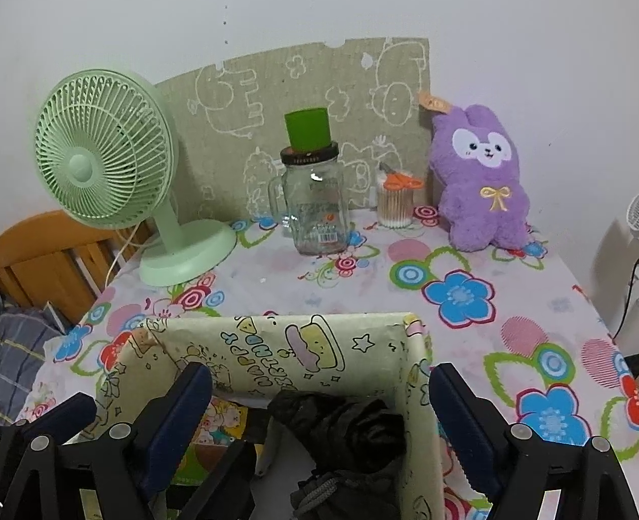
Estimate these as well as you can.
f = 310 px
(1) Not the pixel distance, the real one: how far is point (403, 209) from point (157, 235)?
Solution: Around 467 mm
(2) Find the distance between point (157, 235) and the camera.
Solution: Around 567 mm
(3) Length of the straight line joining point (453, 255) and point (139, 319)?
Solution: Around 424 mm
(4) How far is point (349, 493) away from point (162, 408)?
Solution: Around 121 mm
(5) When you look at this picture and think about how far things are from the camera, which would you say is nearer, point (482, 65) or point (349, 493)?
Solution: Point (349, 493)
(6) What is the depth value of point (403, 209)?
Solution: Around 441 mm
(7) How far from the camera would you say point (162, 408) is?
Solution: Around 77 mm
